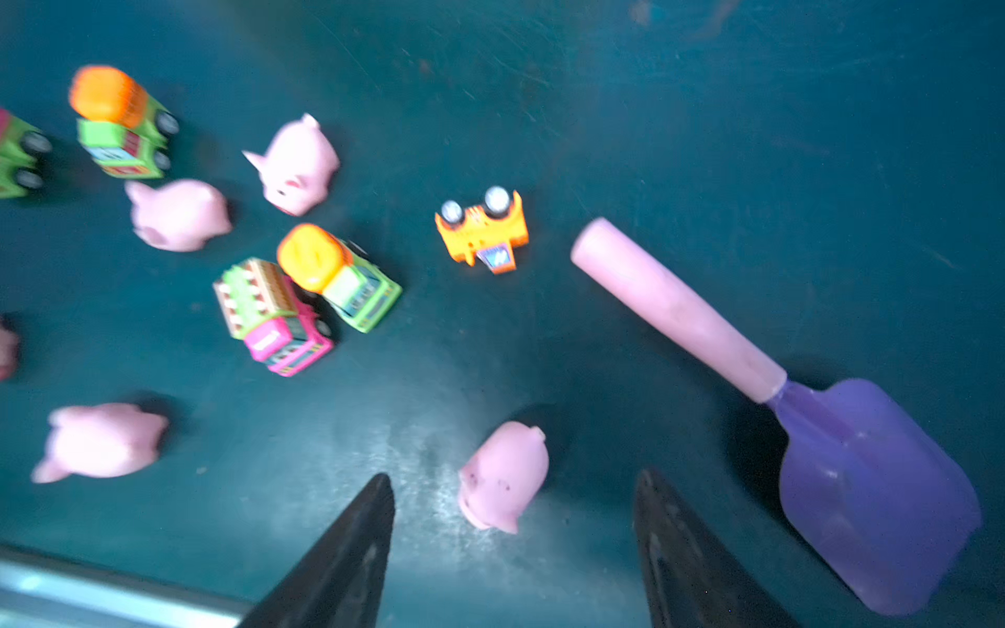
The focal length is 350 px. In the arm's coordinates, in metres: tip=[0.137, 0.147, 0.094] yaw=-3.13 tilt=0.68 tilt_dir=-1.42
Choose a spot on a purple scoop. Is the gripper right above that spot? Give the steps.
Purple scoop: at (870, 490)
Spot straight below the gripper: (517, 442)
Offset right in the image ≈ 0.140 m
Offset up in the image ≈ -0.016 m
Image right, in the arm's axes = (cos(yaw), sin(yaw)) = (cos(-3.13), sin(-3.13)) = (-1.000, -0.012)
Image up, in the arm's axes = (-sin(yaw), cos(yaw)) = (0.012, -1.000)
Move = offset right · image right + offset up · image up = 0.140 · (-1.000, -0.012) + (-0.016) · (0.012, -1.000) = (-0.140, 0.014) m
New position = tip + move = (0.137, 0.147) + (-0.140, 0.014) = (-0.003, 0.161) m
Distance to move = √((-0.140)² + 0.014²) = 0.141 m
Lined up (within 0.02 m)? 0.141 ≥ 0.02, so no
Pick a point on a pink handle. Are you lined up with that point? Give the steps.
Pink handle: at (674, 310)
Spot straight below the gripper: (517, 442)
Offset right in the image ≈ 0.071 m
Offset up in the image ≈ 0.052 m
Image right, in the arm's axes = (cos(yaw), sin(yaw)) = (cos(-3.13), sin(-3.13)) = (-1.000, -0.012)
Image up, in the arm's axes = (-sin(yaw), cos(yaw)) = (0.012, -1.000)
Move = offset right · image right + offset up · image up = 0.071 · (-1.000, -0.012) + 0.052 · (0.012, -1.000) = (-0.070, -0.053) m
New position = tip + move = (0.137, 0.147) + (-0.070, -0.053) = (0.067, 0.094) m
Distance to move = √((-0.070)² + (-0.053)²) = 0.088 m
Lined up (within 0.02 m)? 0.088 ≥ 0.02, so no
